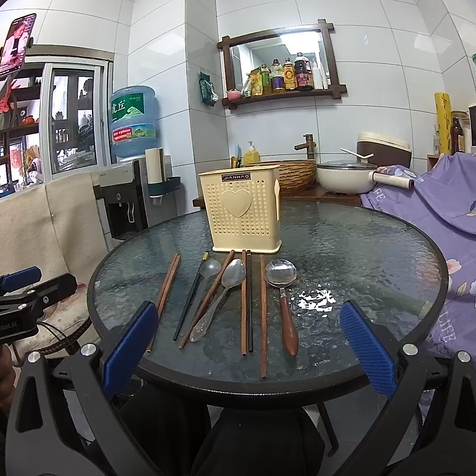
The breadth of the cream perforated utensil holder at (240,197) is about 13.6 cm.
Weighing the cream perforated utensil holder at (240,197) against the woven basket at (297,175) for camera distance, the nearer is the cream perforated utensil holder.
